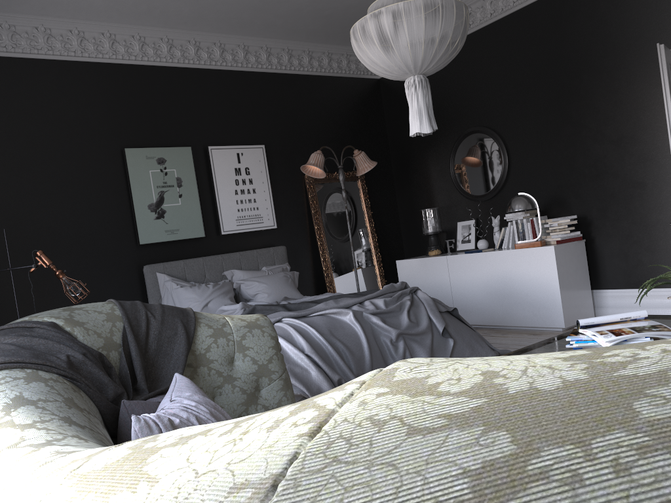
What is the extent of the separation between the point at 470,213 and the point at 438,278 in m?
1.00

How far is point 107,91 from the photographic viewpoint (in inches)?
246

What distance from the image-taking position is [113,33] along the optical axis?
6.25 m

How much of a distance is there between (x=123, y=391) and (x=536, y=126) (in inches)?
231

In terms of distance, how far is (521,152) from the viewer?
22.1 ft

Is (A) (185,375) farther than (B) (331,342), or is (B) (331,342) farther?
(B) (331,342)

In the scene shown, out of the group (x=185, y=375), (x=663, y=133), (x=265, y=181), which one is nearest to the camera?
(x=185, y=375)

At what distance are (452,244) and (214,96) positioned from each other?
11.5 feet

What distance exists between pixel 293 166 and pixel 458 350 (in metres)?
3.67

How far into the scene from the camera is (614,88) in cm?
578

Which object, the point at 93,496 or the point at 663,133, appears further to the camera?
the point at 663,133

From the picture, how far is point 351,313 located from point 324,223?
3.19 m

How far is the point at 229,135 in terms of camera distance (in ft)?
23.2

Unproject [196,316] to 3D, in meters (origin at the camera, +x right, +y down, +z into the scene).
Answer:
(-0.61, 0.24, 2.55)

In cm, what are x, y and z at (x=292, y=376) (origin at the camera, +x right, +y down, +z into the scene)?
(-30, 79, 404)

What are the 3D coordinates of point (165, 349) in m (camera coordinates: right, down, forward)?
(-0.67, 0.34, 2.30)

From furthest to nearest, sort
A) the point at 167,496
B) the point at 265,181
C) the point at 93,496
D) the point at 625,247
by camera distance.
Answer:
the point at 265,181 > the point at 625,247 > the point at 93,496 > the point at 167,496

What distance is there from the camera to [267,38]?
7.30 meters

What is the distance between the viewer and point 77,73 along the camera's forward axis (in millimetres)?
6092

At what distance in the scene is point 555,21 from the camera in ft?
20.3

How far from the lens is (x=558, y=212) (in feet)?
21.2

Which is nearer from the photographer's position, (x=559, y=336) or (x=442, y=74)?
(x=559, y=336)

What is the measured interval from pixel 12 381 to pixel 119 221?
508cm
